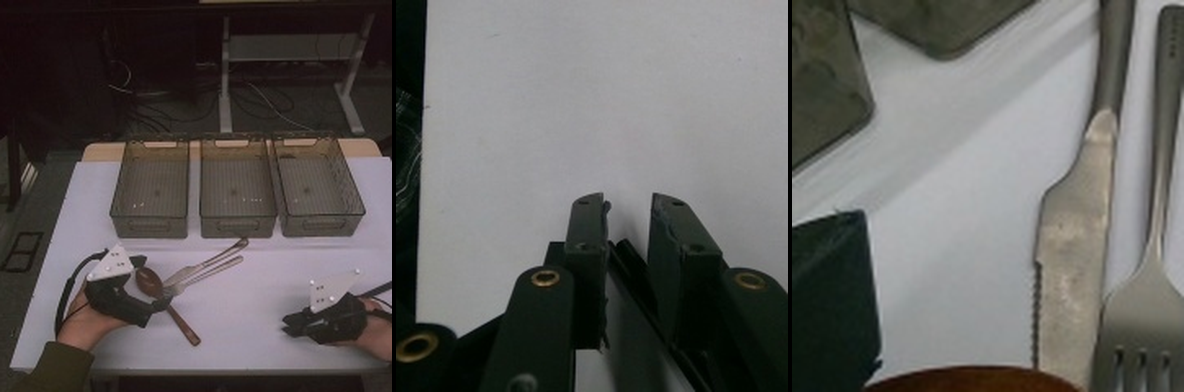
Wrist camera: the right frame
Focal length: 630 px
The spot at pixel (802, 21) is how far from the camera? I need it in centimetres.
About 18.8 centimetres.
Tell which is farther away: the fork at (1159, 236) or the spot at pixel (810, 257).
The fork at (1159, 236) is further.
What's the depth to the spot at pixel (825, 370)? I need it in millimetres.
Approximately 80 millimetres.
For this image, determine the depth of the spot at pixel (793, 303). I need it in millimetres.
Close to 74 millimetres.
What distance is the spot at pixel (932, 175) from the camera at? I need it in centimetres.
It's 20.7 centimetres away.
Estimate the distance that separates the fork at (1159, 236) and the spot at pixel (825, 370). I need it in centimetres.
My estimate is 12.1 centimetres.
